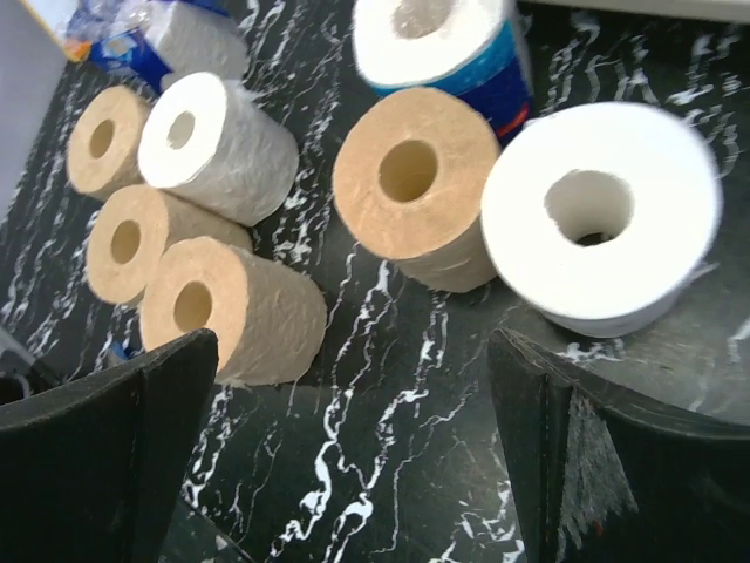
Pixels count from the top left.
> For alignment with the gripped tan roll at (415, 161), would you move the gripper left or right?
Right, judging by the image.
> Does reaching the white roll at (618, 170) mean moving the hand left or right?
Right for the white roll at (618, 170).
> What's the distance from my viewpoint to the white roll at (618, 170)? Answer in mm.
Approximately 219 mm.
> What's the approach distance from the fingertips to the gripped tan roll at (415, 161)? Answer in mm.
Roughly 172 mm.
